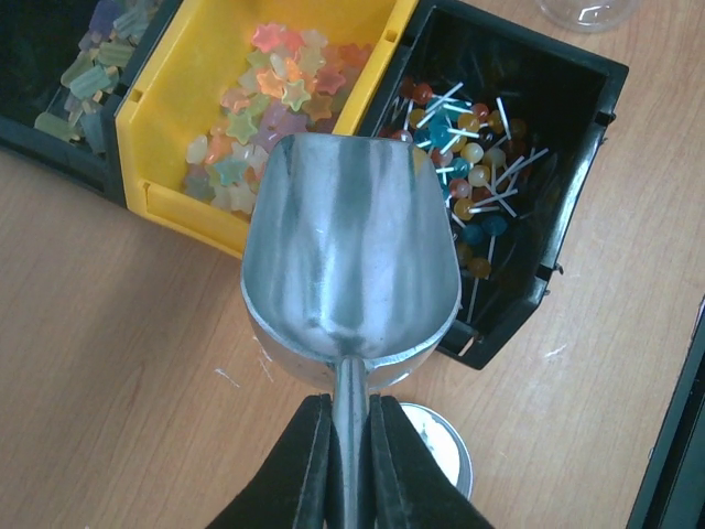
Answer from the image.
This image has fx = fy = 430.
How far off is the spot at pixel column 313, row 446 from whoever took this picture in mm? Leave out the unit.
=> 69
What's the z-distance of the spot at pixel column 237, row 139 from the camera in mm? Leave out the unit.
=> 297
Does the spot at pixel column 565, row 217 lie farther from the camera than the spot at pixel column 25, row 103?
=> no
